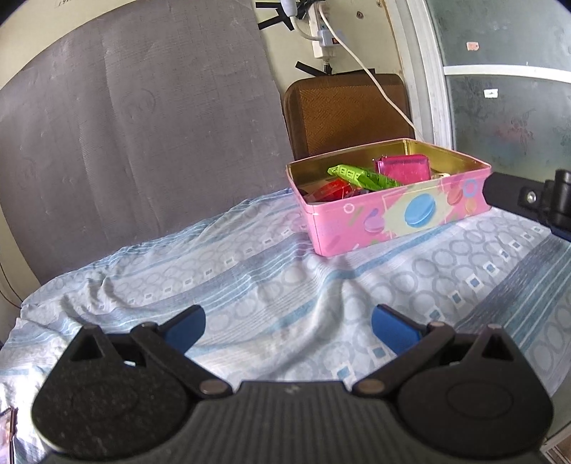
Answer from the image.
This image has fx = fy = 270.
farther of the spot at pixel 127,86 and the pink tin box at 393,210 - the spot at pixel 127,86
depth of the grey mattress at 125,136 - 422 millimetres
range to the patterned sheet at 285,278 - 294 millimetres
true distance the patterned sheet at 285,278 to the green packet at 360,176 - 152 millimetres
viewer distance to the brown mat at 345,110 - 534 millimetres
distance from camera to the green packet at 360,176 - 311 millimetres
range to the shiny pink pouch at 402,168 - 392 millimetres
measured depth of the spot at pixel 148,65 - 376 millimetres
